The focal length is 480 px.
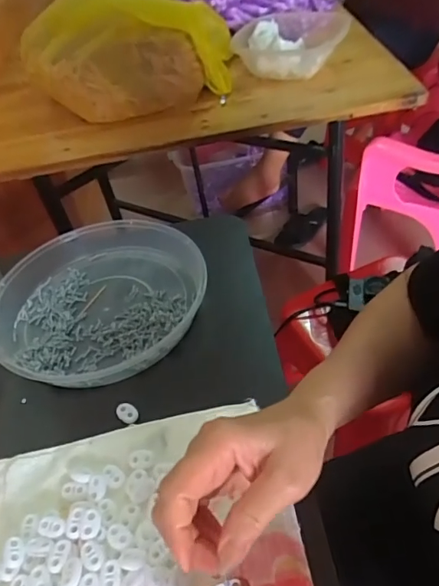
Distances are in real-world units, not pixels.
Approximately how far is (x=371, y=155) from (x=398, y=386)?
95.7cm

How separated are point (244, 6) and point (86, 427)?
107.4cm

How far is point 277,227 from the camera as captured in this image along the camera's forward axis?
6.455ft

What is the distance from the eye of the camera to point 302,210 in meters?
1.973

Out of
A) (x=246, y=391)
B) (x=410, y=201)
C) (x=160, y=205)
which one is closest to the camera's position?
(x=246, y=391)

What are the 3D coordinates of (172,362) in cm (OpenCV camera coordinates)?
(-4.8, 7.3, 49.4)

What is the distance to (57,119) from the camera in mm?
985

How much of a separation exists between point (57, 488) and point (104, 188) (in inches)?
54.69

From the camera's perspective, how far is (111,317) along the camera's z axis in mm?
528

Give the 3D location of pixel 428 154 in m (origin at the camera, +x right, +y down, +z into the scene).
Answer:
(0.515, -0.341, 1.168)

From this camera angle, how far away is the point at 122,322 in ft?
1.697

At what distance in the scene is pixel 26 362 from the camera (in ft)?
1.617

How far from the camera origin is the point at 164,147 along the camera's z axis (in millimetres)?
855

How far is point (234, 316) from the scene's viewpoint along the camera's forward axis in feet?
1.689

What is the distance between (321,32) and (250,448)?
3.404 ft

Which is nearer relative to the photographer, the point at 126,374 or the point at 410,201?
the point at 126,374

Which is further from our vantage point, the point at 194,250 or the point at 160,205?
the point at 160,205

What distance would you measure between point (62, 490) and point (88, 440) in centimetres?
4.7

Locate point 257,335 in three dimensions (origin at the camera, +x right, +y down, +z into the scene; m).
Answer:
(0.041, 0.046, 0.517)

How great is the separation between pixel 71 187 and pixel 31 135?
21.0 centimetres

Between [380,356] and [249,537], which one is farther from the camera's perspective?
[380,356]

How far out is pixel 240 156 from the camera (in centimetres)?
179.8

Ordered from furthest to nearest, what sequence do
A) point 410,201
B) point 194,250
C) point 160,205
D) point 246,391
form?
point 160,205 → point 410,201 → point 194,250 → point 246,391
